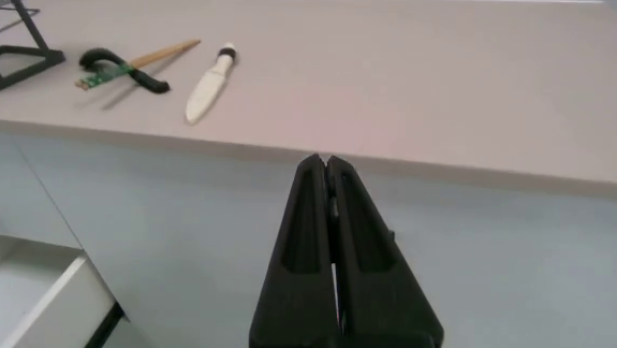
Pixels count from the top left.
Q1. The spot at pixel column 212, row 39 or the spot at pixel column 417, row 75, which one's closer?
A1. The spot at pixel column 417, row 75.

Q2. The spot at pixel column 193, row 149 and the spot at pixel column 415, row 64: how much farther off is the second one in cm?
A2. Approx. 12.6 cm.

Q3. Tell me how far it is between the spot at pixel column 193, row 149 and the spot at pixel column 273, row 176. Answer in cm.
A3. Approx. 7.8 cm.

